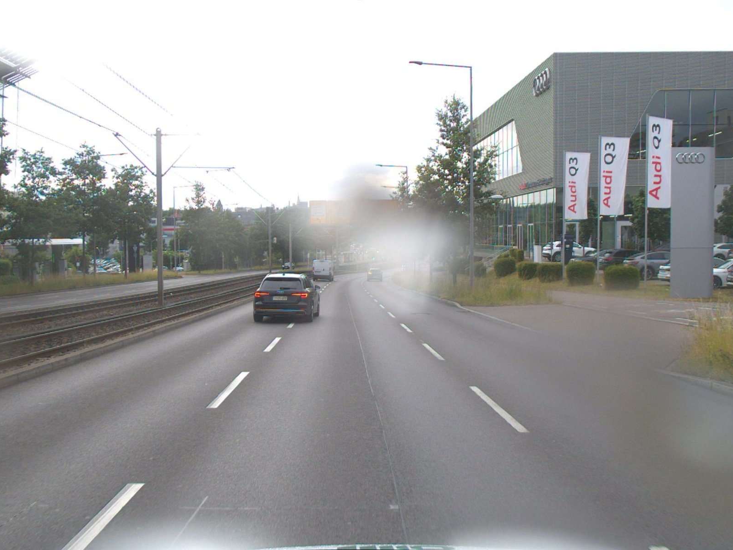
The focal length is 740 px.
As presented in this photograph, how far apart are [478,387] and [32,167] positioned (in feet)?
162

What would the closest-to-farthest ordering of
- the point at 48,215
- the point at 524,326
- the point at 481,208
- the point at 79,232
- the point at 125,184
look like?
the point at 524,326 < the point at 481,208 < the point at 48,215 < the point at 79,232 < the point at 125,184

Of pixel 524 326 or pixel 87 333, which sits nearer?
pixel 87 333

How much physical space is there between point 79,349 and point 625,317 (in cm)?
1455

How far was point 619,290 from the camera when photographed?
34.5 metres

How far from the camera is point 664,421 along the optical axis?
25.7 feet

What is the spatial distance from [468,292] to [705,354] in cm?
2494

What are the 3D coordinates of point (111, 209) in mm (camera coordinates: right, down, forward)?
(-22157, -5410, 63860)

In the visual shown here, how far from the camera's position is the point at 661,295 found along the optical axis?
2958 cm

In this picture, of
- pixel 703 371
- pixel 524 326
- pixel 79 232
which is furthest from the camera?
pixel 79 232

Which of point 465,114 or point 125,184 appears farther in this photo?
point 125,184

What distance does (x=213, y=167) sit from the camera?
108 ft

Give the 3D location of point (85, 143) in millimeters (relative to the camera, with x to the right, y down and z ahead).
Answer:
(-24328, -10819, 63688)

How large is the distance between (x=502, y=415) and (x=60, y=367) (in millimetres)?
7052

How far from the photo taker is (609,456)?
622 centimetres

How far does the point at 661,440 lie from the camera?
691 centimetres

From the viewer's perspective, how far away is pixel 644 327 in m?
18.0

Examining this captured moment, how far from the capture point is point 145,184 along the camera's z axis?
255 ft

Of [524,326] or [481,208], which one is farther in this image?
[481,208]

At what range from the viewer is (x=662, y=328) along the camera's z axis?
1759cm

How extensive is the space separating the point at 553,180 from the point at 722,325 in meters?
62.3

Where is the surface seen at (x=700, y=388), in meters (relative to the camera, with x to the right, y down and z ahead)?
(4.45, 1.44, 9.92)

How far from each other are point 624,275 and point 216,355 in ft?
89.5
